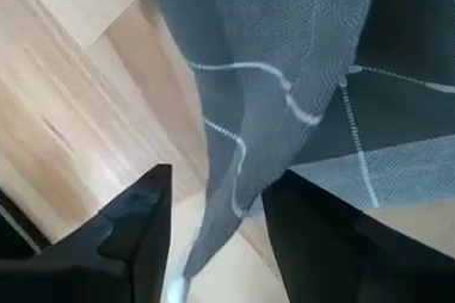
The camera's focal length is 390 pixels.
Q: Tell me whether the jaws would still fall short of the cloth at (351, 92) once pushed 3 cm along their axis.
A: no
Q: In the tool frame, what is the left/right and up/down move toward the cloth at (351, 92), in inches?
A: right 1.5 in / up 0.9 in
